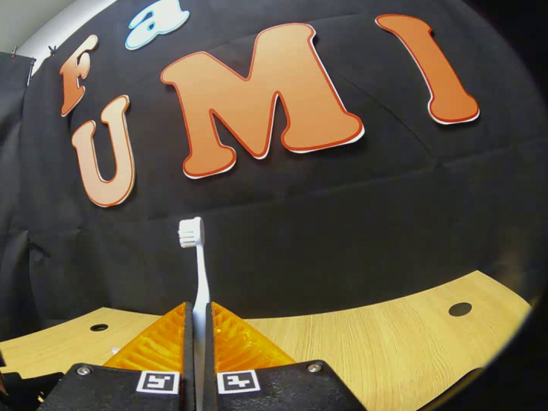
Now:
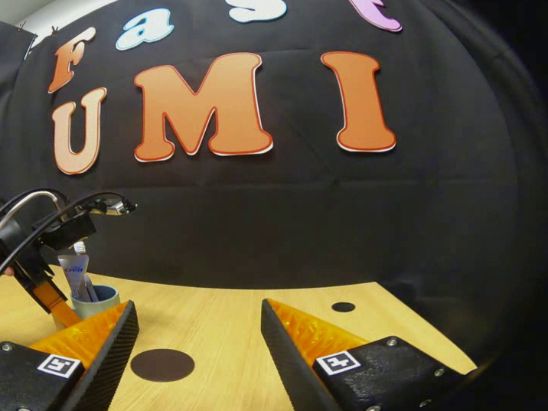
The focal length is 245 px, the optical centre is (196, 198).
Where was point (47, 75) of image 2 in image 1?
[56, 97]
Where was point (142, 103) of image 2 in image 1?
[179, 104]
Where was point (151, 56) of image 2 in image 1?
[174, 47]
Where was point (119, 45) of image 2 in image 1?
[130, 45]
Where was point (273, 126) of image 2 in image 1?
[357, 105]
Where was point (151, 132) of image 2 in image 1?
[199, 137]
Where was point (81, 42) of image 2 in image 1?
[84, 53]
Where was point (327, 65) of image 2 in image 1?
[385, 29]
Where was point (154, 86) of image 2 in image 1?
[189, 80]
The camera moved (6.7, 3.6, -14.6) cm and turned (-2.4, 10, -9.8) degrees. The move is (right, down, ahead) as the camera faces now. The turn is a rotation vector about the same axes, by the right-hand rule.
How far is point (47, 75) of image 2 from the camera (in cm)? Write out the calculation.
In image 1: (56, 97)
Lens distortion: too large to triangulate
Depth by eye ≈ 77.5 cm
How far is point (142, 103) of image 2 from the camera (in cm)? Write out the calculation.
In image 1: (179, 104)
Lens distortion: too large to triangulate
Depth by eye ≈ 60.5 cm
